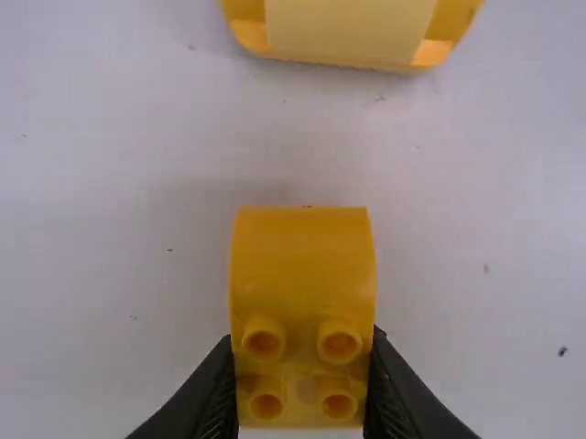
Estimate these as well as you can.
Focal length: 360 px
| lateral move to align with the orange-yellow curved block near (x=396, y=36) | Right 2.0 centimetres |
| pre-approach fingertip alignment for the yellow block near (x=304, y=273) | Right 0.0 centimetres, then up 3.0 centimetres |
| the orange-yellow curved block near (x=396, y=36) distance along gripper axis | 1.5 centimetres |
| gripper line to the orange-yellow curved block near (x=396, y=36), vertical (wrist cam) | Up 7.5 centimetres |
